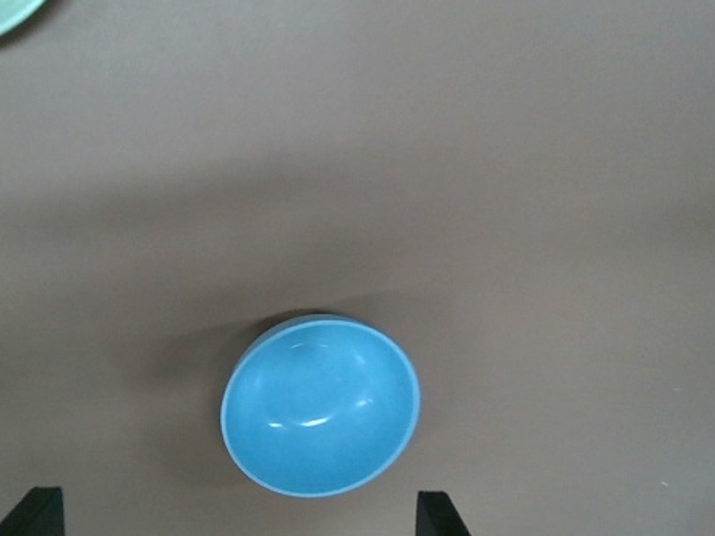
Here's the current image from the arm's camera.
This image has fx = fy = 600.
Question: The blue bowl is how far from the camera?
Answer: The blue bowl sits about 44.2cm away.

Question: Quick check: width of the blue bowl?
Answer: Best guess: 12.9cm.

